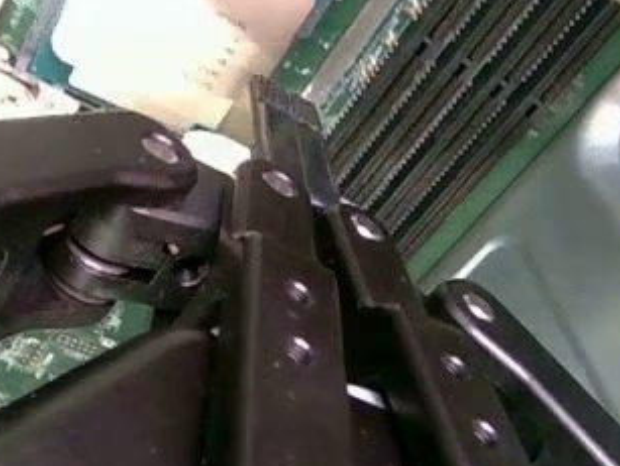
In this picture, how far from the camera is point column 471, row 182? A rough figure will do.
197 millimetres
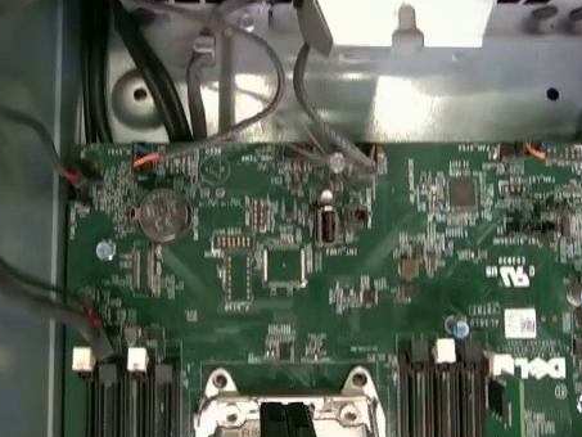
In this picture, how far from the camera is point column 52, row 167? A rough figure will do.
195 millimetres
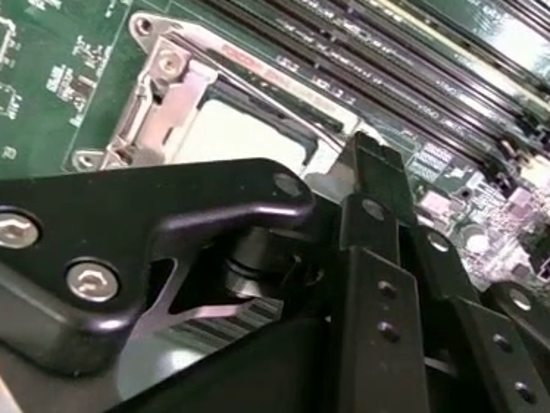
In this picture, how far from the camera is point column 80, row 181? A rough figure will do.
90 millimetres
